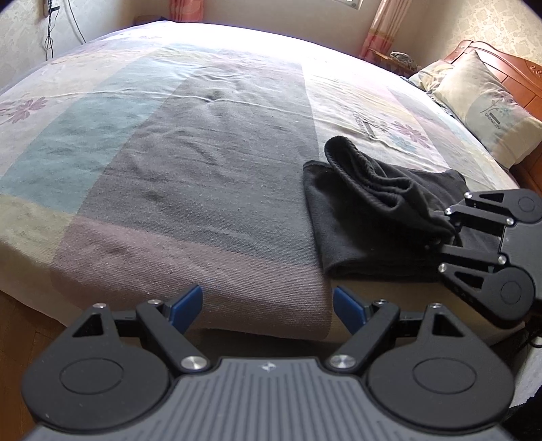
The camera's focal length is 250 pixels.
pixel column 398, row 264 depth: 0.20 m
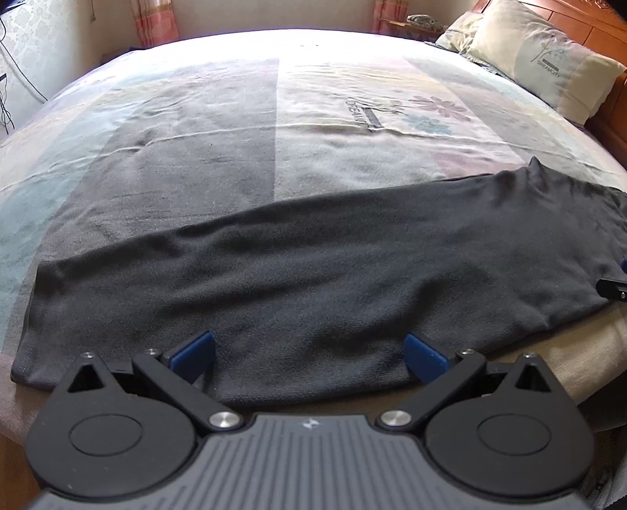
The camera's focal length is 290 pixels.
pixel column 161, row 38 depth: 1.53 m
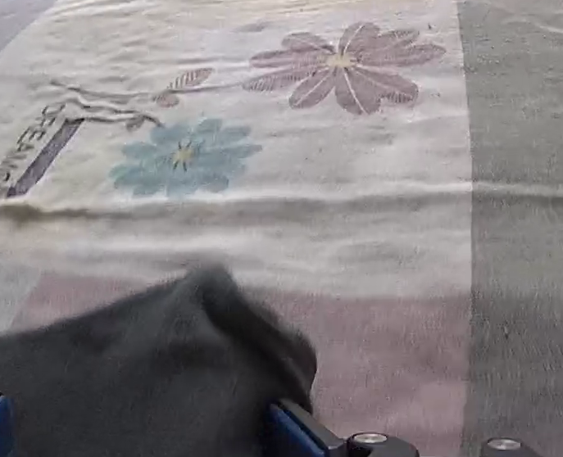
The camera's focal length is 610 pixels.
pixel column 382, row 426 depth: 0.17 m
